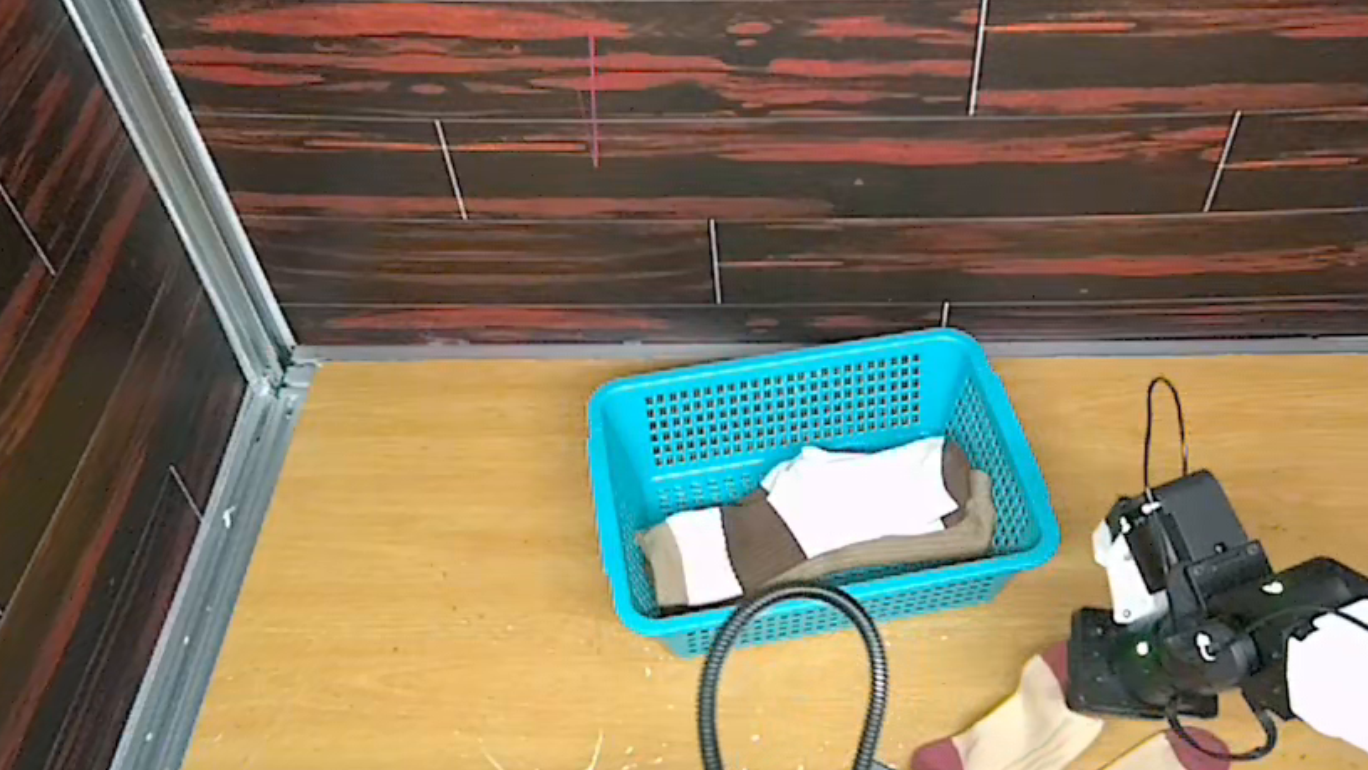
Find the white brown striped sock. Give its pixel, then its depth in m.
(842, 495), 1.051 m
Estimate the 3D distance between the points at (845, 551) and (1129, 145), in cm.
42.6
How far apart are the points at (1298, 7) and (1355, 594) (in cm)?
54.9
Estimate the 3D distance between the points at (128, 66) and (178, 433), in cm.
31.9
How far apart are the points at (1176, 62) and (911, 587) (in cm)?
47.5
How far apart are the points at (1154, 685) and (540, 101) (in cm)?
66.6
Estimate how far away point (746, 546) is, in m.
1.016
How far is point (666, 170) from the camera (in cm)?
106.4
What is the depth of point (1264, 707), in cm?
64.3
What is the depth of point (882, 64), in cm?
99.7
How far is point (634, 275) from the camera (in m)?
1.173
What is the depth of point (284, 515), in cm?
110.7
